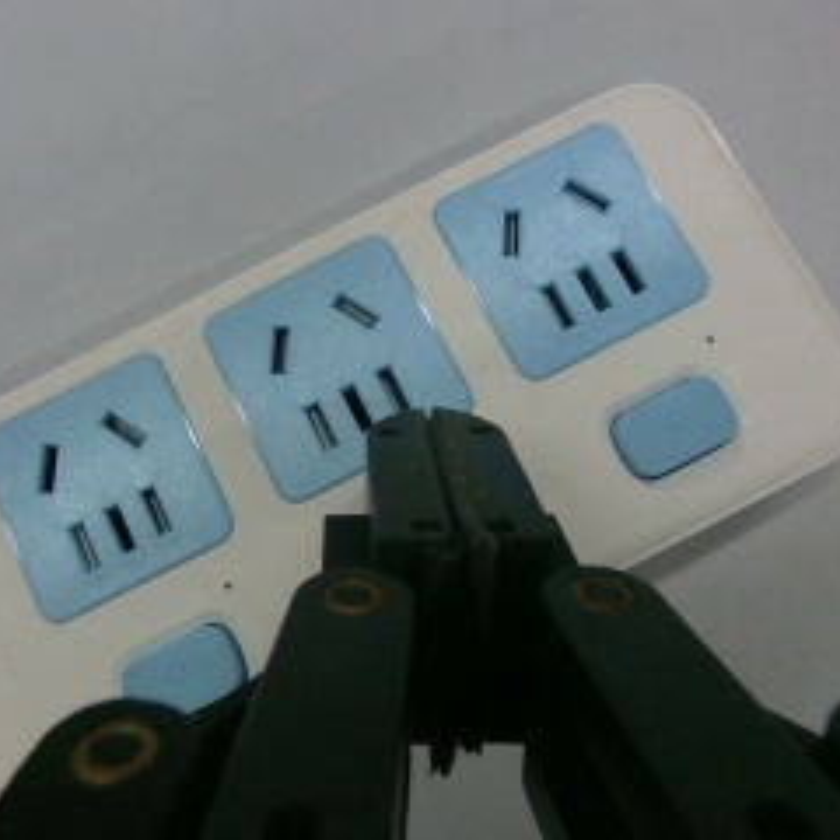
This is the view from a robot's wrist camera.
Question: How far does the blue switch near (673, 425) extend at its longest?
Answer: about 1.8 cm

Question: For my lab report, what is the width of the blue switch near (673, 425)?
Answer: about 1.2 cm

Question: I'd like the distance from the camera to the power strip near (327, 456).
Answer: about 12.0 cm

Question: how far is it the power strip near (327, 456) to the blue switch near (673, 425)
Answer: about 5.3 cm

